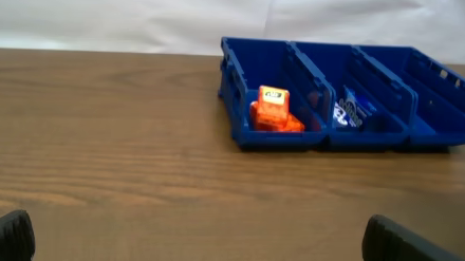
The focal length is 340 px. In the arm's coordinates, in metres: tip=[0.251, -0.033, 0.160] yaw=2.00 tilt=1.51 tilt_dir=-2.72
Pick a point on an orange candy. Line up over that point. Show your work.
Orange candy: pixel (272, 110)
Going straight down, the gripper lands: below the image
Error right in the image ≈ 0.087 m
Error up in the image ≈ 0.278 m
Image right, in the arm's axes = (cos(yaw), sin(yaw)) = (cos(2.00), sin(2.00)) = (-0.416, 0.909)
Image up, in the arm's axes = (-sin(yaw), cos(yaw)) = (-0.909, -0.416)
Move = error right * image right + error up * image up = 0.087 * (-0.416, 0.909) + 0.278 * (-0.909, -0.416) = (-0.289, -0.037) m
New position = tip + move = (0.251, -0.033) + (-0.289, -0.037) = (-0.038, -0.070) m
Distance to move = sqrt((-0.289)^2 + (-0.037)^2) = 0.291 m
Lined up to begin with (within 0.02 m)? 0.291 >= 0.02, so no
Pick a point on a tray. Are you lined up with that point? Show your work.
Tray: pixel (389, 129)
Going straight down, the gripper lands: below the image
Error right in the image ≈ 0.233 m
Error up in the image ≈ 0.288 m
Image right, in the arm's axes = (cos(yaw), sin(yaw)) = (cos(2.00), sin(2.00)) = (-0.416, 0.909)
Image up, in the arm's axes = (-sin(yaw), cos(yaw)) = (-0.909, -0.416)
Move = error right * image right + error up * image up = 0.233 * (-0.416, 0.909) + 0.288 * (-0.909, -0.416) = (-0.359, 0.092) m
New position = tip + move = (0.251, -0.033) + (-0.359, 0.092) = (-0.108, 0.059) m
Distance to move = sqrt((-0.359)^2 + 0.092^2) = 0.371 m
Lined up (within 0.02 m)? 0.371 >= 0.02, so no
